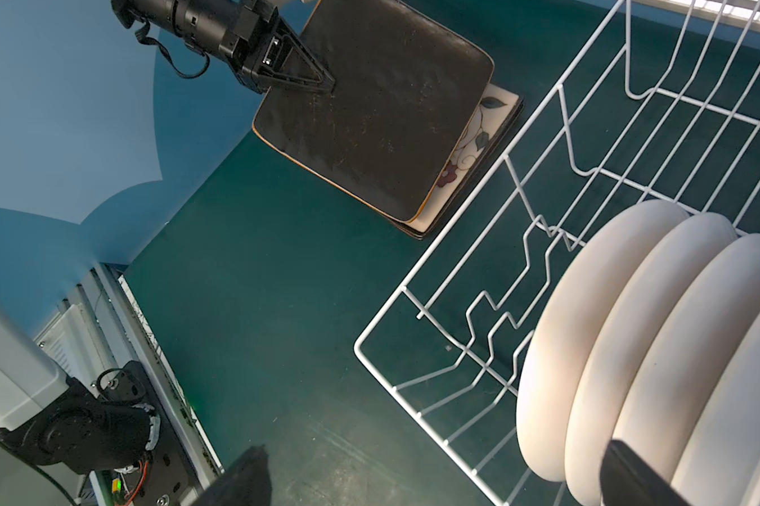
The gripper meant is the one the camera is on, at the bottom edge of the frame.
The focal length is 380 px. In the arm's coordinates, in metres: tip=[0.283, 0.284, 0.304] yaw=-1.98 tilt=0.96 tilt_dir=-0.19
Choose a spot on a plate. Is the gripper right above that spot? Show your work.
Plate: pixel (587, 292)
Spot straight below the gripper: (517, 449)
Gap right in the image ≈ 0.059 m
Gap up in the image ≈ 0.072 m
Image right, in the arm's axes = (cos(yaw), sin(yaw)) = (cos(-1.98), sin(-1.98)) = (-0.398, -0.917)
Image up, in the arm's axes = (-sin(yaw), cos(yaw)) = (0.917, -0.398)
Move = gap right × image right + gap up × image up = 0.059 × (-0.398, -0.917) + 0.072 × (0.917, -0.398) = (0.043, -0.083) m
Goal = tip + move = (0.283, 0.284) + (0.043, -0.083) = (0.326, 0.201) m
Length of the move = √(0.043² + (-0.083)²) = 0.093 m
Lined up (within 0.02 m)? 0.093 ≥ 0.02, so no
